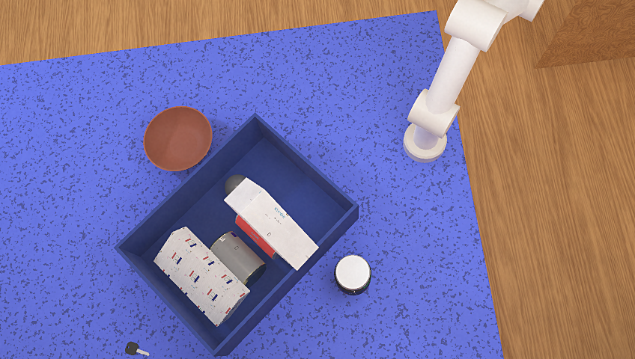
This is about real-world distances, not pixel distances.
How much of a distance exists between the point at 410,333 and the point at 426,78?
0.585 metres

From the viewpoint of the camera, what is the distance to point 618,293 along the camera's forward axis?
1887mm

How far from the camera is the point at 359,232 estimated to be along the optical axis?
119.2 centimetres

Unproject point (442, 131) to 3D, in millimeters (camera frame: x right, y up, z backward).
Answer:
(241, 93, -1054)

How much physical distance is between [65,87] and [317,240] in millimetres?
739

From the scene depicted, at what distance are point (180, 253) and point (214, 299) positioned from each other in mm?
116

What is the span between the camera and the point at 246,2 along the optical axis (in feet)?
7.702

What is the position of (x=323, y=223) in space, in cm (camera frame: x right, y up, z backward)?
(1.2, -9.6, -120.1)

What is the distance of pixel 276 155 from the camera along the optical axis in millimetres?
1256

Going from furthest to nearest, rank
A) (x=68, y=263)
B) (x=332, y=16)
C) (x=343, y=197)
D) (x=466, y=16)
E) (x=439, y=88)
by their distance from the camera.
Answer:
(x=332, y=16) → (x=68, y=263) → (x=343, y=197) → (x=439, y=88) → (x=466, y=16)

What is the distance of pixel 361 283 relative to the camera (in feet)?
3.498

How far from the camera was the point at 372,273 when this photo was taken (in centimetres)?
116.4

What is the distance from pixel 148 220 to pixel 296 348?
0.404 metres

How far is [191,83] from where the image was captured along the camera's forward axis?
1331mm

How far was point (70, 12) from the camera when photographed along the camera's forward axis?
94.35 inches

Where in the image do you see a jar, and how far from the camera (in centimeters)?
(353, 274), 107.2 centimeters

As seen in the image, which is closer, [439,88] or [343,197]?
[439,88]
